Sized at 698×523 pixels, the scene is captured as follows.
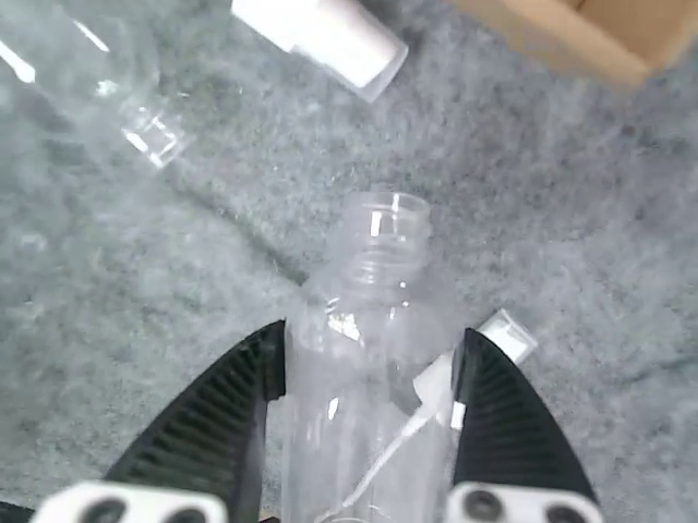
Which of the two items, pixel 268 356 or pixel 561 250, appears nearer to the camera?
pixel 268 356

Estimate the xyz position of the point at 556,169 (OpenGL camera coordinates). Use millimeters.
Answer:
(60, 28, -151)

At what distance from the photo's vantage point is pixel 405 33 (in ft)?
0.442

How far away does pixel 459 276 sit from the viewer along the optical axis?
16.8cm

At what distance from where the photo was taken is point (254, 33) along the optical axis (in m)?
0.136

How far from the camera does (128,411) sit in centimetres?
19.8

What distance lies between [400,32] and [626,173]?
3.17 inches

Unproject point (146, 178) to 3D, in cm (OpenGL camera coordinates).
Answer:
(-6.7, 2.7, -15.6)

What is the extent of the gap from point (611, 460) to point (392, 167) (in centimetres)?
15.4

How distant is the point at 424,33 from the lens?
0.441 ft

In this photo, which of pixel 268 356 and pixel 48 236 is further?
pixel 48 236

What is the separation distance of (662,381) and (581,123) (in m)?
0.106

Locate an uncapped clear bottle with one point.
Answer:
(365, 274)

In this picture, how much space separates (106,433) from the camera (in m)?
0.204

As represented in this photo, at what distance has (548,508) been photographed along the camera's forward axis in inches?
2.93

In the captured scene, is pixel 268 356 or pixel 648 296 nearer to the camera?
pixel 268 356

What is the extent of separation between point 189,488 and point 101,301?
11.8cm

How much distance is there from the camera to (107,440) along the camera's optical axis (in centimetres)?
20.5
